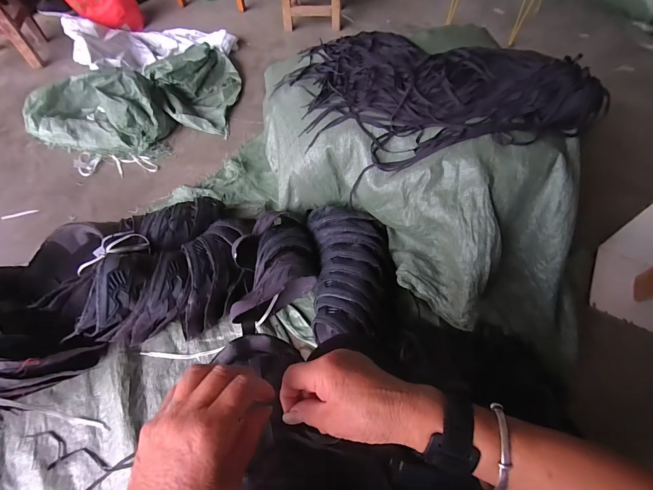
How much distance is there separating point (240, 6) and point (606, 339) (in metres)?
2.23

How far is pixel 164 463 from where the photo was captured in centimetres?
21.3

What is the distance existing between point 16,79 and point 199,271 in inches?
66.08

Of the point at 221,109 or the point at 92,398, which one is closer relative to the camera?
the point at 92,398

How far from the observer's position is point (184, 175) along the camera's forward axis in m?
1.12

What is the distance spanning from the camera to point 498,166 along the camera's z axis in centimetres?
64.5

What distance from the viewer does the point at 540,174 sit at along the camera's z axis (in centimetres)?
65.8

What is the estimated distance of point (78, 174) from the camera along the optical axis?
116.0 cm

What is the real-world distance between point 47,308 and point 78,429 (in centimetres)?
27.6

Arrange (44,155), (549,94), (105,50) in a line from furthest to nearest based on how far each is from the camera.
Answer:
(105,50)
(44,155)
(549,94)

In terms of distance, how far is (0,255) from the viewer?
99.6 centimetres

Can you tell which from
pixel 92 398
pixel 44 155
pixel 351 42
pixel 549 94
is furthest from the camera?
pixel 44 155

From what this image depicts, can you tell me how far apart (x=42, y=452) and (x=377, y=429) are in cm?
83.7

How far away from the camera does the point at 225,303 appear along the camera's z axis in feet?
2.61

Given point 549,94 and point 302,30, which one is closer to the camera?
point 549,94

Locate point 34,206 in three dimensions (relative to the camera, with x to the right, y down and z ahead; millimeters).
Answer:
(-1003, -132, 1107)

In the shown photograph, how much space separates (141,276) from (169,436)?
0.55 meters

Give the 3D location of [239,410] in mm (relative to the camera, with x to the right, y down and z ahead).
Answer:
(-65, 124, 242)

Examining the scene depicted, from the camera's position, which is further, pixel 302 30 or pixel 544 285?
pixel 302 30

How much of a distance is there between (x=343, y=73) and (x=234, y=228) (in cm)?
47.9

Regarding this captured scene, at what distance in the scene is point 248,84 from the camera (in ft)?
4.74

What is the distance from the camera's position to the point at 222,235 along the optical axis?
0.81 metres

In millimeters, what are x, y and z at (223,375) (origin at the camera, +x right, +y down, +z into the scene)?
(-82, 104, 257)
